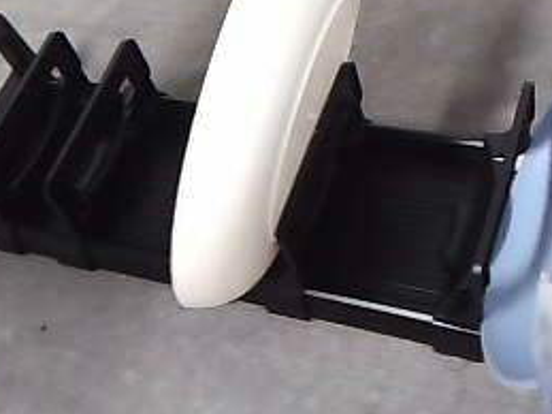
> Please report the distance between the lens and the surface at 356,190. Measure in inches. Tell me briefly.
The depth of the surface at 356,190 is 20.5 inches.
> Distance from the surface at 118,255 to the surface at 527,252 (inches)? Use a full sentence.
The distance of the surface at 527,252 from the surface at 118,255 is about 8.5 inches.
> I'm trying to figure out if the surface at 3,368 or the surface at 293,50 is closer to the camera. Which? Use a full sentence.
Looking at the surface at 3,368 and the surface at 293,50, the camera sits closer to the surface at 293,50.
